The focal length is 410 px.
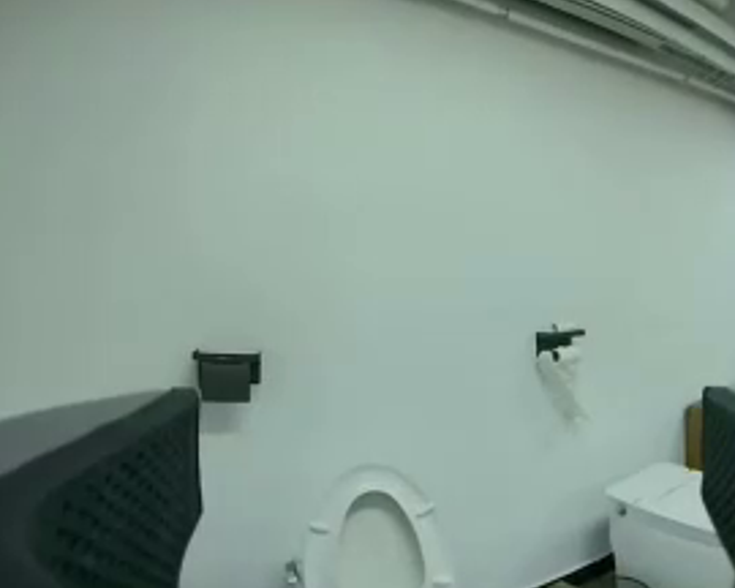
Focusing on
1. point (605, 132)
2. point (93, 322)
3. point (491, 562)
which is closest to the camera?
point (93, 322)

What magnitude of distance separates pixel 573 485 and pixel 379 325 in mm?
1007

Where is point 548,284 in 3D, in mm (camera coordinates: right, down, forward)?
(689, -19, 1476)

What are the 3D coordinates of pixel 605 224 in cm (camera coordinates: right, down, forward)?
(103.2, -27.6, 156.4)

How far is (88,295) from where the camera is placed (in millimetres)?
1129

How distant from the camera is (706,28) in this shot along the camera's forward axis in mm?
1271

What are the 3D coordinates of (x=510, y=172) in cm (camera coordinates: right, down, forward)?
(54.8, -46.4, 146.3)

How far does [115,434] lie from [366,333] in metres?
1.219

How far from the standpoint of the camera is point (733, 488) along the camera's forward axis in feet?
0.262

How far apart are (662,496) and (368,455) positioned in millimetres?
1014

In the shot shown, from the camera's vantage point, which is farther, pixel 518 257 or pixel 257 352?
pixel 518 257

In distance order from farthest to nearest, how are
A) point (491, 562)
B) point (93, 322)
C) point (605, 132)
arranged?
point (605, 132)
point (491, 562)
point (93, 322)

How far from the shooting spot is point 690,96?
181.5 cm

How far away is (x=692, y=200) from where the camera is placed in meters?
1.738

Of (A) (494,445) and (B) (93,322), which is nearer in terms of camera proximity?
(B) (93,322)

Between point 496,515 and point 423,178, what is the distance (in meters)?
1.232

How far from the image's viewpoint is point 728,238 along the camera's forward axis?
1805mm

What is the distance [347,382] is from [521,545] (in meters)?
0.908

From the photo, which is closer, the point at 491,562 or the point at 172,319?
the point at 172,319

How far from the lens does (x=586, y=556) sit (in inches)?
56.82

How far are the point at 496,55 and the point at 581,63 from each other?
523 millimetres

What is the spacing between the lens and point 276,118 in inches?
49.83

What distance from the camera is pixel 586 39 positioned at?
4.938ft
